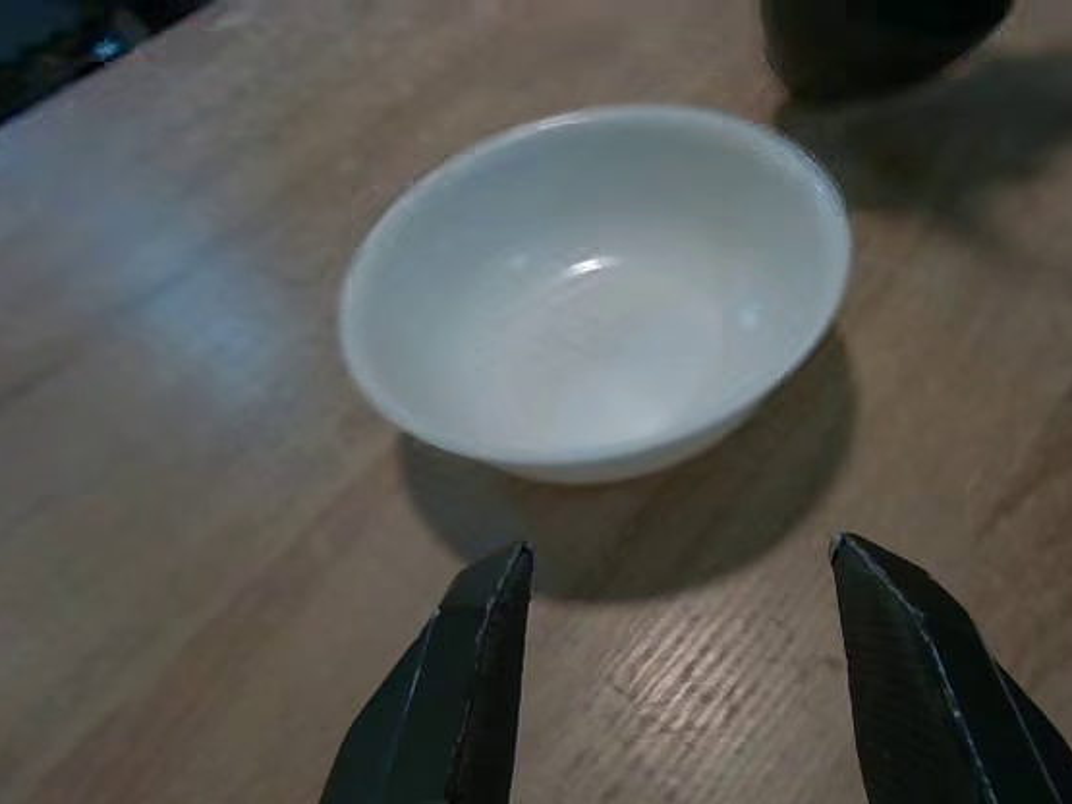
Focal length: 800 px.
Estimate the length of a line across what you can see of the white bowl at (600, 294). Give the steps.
Physical size ~ 14.1 cm
Opposite edges: (344, 355), (848, 236)
Size in pixels = sqrt((848 - 344)**2 + (355 - 236)**2) = 518 px
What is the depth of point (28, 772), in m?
0.22
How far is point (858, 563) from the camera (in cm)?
9.9
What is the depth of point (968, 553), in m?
0.21
